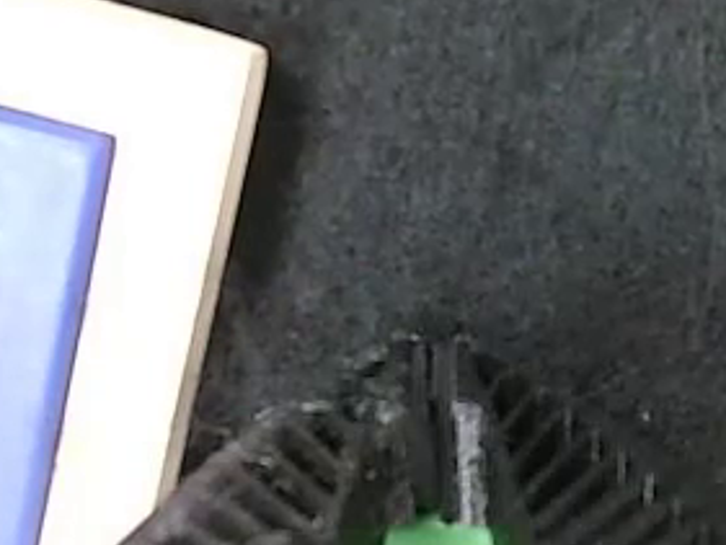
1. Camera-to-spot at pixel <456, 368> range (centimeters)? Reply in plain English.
About 12 cm from the camera.
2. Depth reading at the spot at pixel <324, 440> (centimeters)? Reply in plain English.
11 cm.
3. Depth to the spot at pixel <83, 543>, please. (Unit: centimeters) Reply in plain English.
Approximately 12 cm.
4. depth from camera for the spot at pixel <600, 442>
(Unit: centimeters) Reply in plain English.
Around 11 cm.
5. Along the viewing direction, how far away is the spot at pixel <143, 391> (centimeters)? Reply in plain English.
Roughly 12 cm.
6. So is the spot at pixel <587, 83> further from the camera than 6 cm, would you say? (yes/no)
Yes
